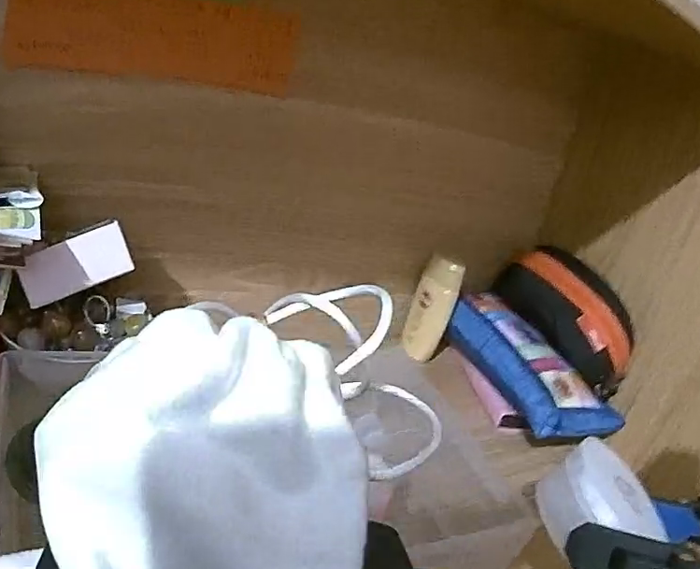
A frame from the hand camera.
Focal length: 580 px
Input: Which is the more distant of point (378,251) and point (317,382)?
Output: point (378,251)
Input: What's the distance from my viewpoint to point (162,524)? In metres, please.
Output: 0.071
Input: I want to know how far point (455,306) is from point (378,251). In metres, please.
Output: 0.091
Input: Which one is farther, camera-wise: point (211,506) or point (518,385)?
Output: point (518,385)
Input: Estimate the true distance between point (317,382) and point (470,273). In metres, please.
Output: 0.501
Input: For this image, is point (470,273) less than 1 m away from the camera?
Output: yes
